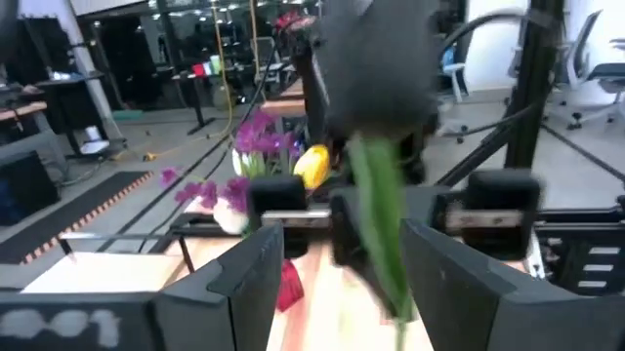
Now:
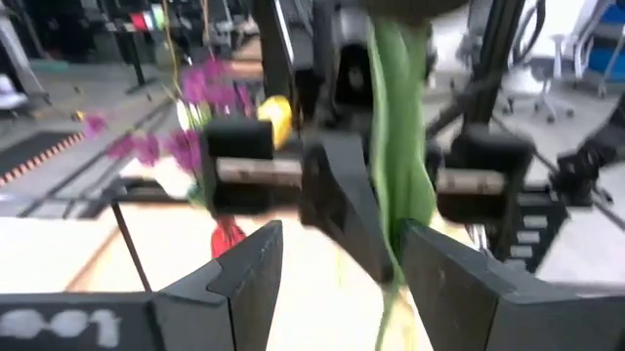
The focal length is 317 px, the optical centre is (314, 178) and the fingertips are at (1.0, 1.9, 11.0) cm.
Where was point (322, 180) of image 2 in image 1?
[347, 226]
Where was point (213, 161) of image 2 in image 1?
[259, 210]
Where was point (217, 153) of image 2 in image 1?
[262, 203]
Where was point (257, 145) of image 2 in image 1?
[293, 198]
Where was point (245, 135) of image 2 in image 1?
[282, 190]
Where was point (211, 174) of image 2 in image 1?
[256, 220]
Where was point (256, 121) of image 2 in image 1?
[291, 178]
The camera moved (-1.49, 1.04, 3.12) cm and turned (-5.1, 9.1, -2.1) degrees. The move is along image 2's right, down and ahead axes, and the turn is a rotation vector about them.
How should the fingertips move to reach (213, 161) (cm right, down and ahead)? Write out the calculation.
Same point in image 1: (259, 210)
Lens distortion: small
With the camera's turn undone = (259, 210) rotated by (5.1, -9.1, 2.1) degrees = (205, 179)
Disparity in y = 179 - 161 = 18 px
Pixels from centre = 179 - 178 = 1 px
Depth = (focal length · move down - pixels from centre · move ahead) / disparity = (317 · 1.04 - 1 · 3.12) / 18 = (329.68 - 3.12) / 18 = 326.56 / 18 = 18.1 cm
Right of the camera = (x - centre x) · depth / focal length = (213 - 314) · 18.1 / 317 = -5.8 cm
Down from the camera = (y - centre y) · depth / focal length = (161 - 178) · 18.1 / 317 = -1.0 cm
Offset = (right, down, depth) - fingertips = (-5.8, -1.0, 18.1) - (1.0, 1.9, 11.0) = (-6.8, -2.9, 7.1) cm
Between the fingers? no
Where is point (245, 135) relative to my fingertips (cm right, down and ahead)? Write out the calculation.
Same point in image 1: (282, 190)
Lens distortion: small
With the camera's turn undone = (282, 190) rotated by (5.1, -9.1, 2.1) degrees = (230, 159)
Disparity in y = 159 - 135 = 24 px
Pixels from centre = 159 - 178 = -19 px
Depth = (focal length · move down - pixels from centre · move ahead) / disparity = (317 · 1.04 - (-19) · 3.12) / 24 = (329.68 - (-59.28)) / 24 = 388.96 / 24 = 16.2 cm
Right of the camera = (x - centre x) · depth / focal length = (245 - 314) · 16.2 / 317 = -3.5 cm
Down from the camera = (y - centre y) · depth / focal length = (135 - 178) · 16.2 / 317 = -2.2 cm
Offset = (right, down, depth) - fingertips = (-3.5, -2.2, 16.2) - (1.0, 1.9, 11.0) = (-4.5, -4.1, 5.2) cm
Between the fingers? no
